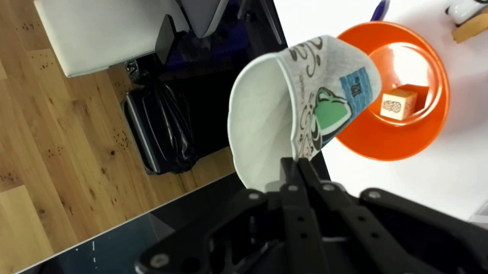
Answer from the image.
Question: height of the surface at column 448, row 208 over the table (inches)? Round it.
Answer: 0 in

